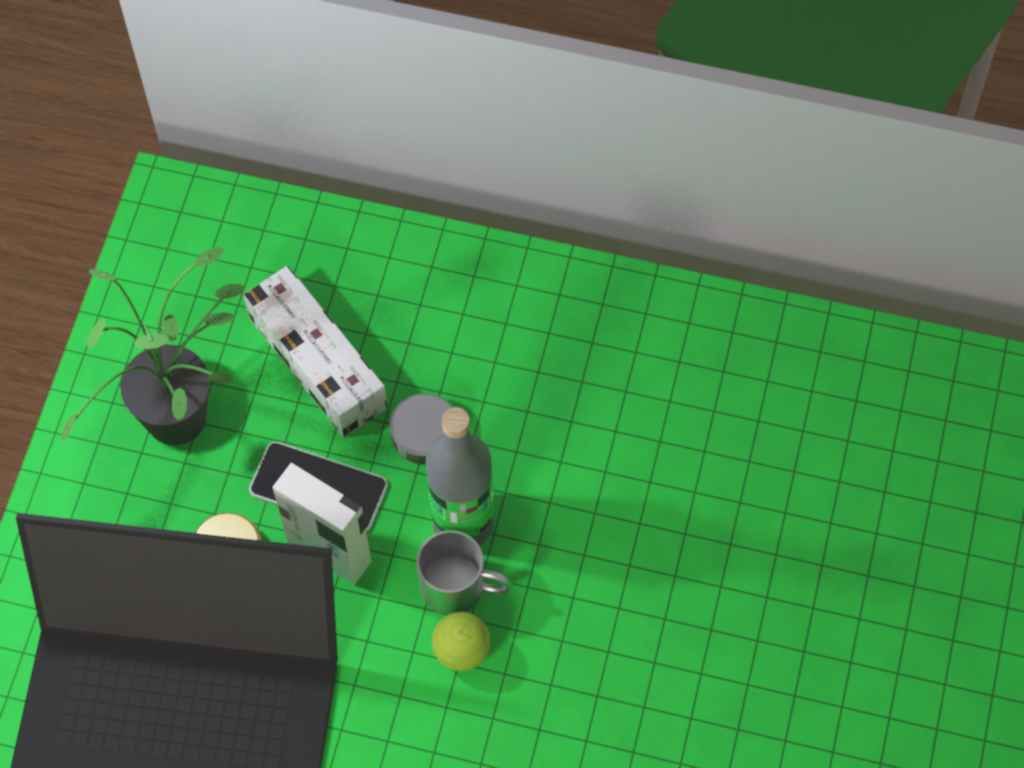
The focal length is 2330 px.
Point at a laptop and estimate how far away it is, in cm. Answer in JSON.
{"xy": [175, 649], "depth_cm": 278.2}
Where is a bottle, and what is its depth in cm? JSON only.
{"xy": [460, 479], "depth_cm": 266.5}
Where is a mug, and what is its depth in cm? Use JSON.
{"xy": [455, 573], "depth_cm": 282.8}
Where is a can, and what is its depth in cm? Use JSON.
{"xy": [417, 425], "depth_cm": 287.9}
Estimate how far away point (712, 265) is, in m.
3.138
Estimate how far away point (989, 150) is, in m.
2.726
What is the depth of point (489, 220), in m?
3.181
